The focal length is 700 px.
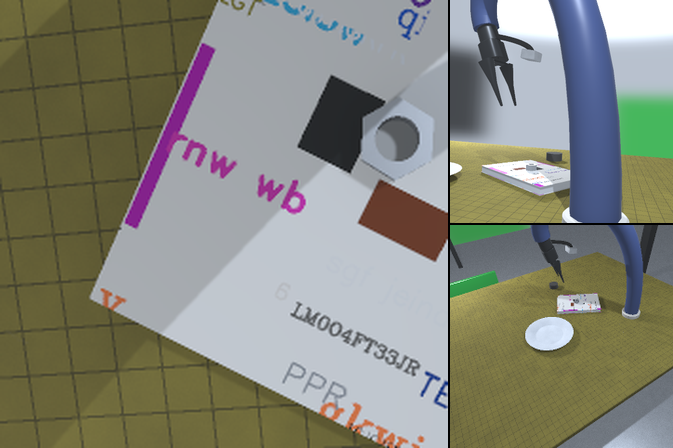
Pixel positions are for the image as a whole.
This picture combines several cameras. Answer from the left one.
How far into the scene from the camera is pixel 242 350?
284mm

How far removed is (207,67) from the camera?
28.3cm

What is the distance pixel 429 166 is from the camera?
0.27 m

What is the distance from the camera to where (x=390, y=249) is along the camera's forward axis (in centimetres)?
27.1

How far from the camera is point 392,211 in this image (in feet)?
0.89

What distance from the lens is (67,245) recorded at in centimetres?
31.5

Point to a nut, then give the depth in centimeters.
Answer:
(415, 122), 25.4 centimeters

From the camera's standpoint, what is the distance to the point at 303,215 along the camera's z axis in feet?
0.91
